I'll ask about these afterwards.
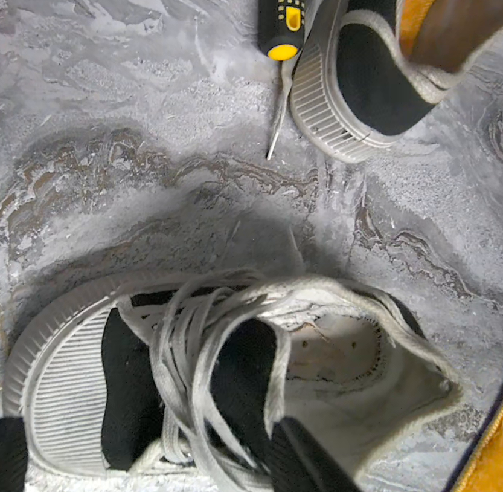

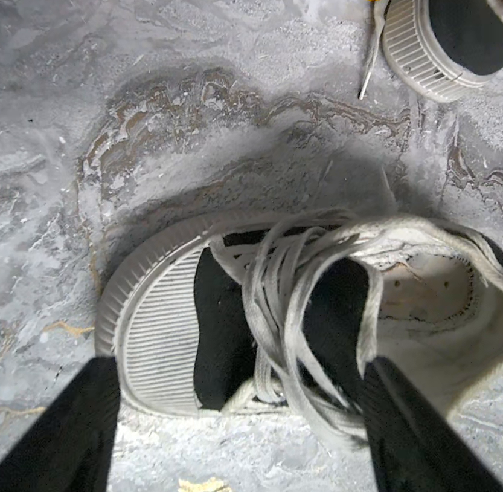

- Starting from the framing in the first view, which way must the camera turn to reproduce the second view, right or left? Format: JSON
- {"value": "left"}
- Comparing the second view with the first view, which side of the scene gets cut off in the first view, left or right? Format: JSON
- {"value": "left"}
